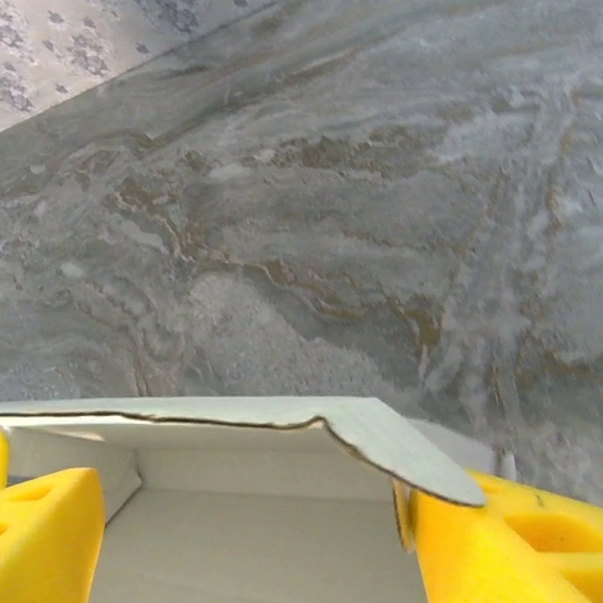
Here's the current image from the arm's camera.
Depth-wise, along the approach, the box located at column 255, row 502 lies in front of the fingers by 0.112 meters.
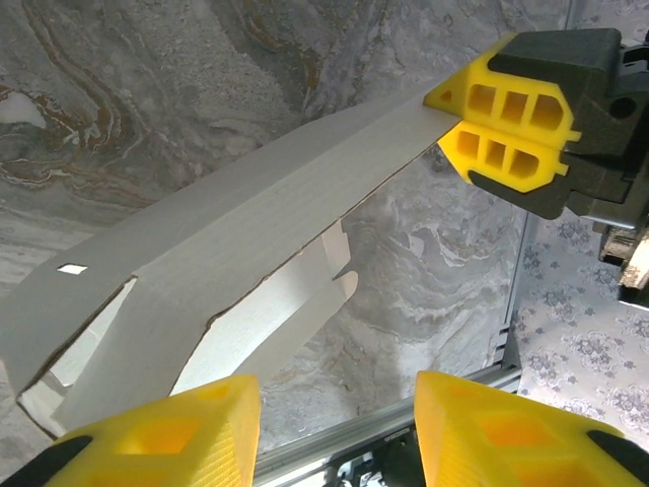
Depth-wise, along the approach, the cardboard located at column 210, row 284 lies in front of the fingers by 0.006 meters.
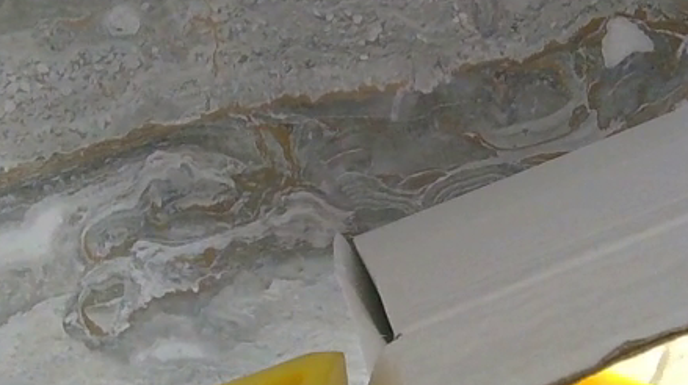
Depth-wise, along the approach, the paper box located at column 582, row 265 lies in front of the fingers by 0.024 meters.
